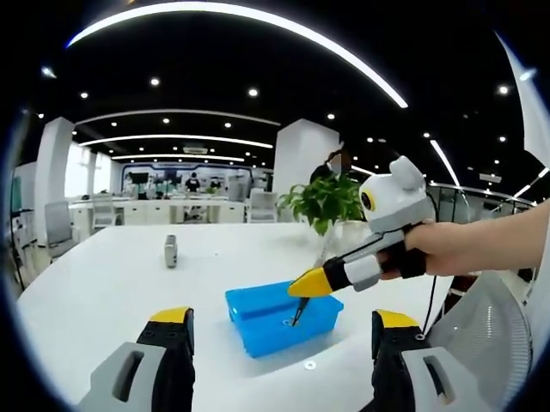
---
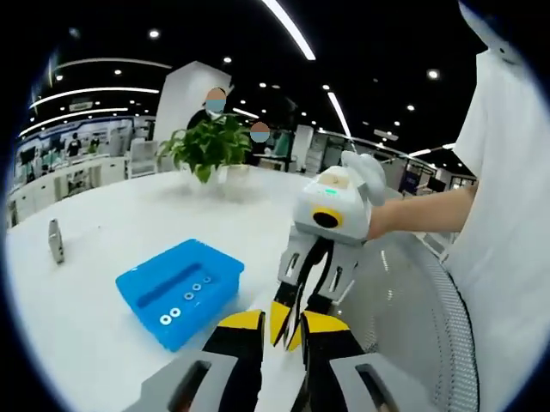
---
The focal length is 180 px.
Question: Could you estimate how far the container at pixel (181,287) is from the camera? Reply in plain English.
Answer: Seen from the camera, the container at pixel (181,287) lies at a depth of 0.245 m.

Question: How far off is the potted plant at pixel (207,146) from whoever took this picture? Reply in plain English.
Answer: The camera sees the potted plant at pixel (207,146) at a depth of 0.541 m.

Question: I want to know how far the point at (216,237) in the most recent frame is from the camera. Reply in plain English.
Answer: Relative to the camera, the point at (216,237) in the most recent frame sits at a depth of 0.418 m.

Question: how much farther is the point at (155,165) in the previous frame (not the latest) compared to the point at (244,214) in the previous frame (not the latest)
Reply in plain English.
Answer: Measured from the camera, the point at (155,165) in the previous frame (not the latest) sits behind the point at (244,214) in the previous frame (not the latest) by 1.261 m.

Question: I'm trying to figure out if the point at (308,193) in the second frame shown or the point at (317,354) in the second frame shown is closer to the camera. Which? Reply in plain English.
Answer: The point at (308,193) in the second frame shown and the point at (317,354) in the second frame shown differ in depth, and the closer of them is the point at (317,354) in the second frame shown.

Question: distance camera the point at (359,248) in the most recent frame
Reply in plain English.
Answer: The depth of the point at (359,248) in the most recent frame is 0.174 m.

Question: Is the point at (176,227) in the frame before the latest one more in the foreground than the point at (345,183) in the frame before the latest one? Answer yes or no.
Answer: no

